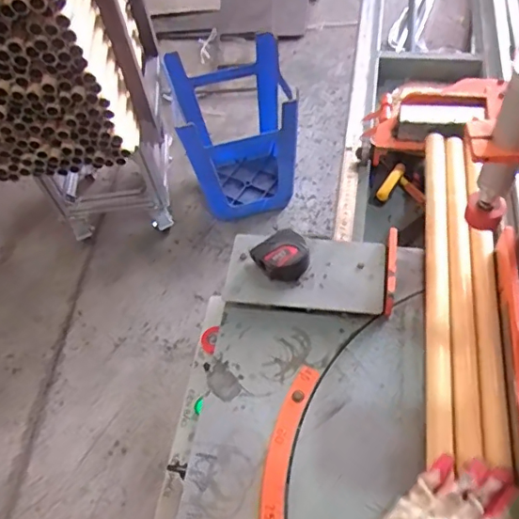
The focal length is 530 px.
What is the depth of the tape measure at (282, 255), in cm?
67.5
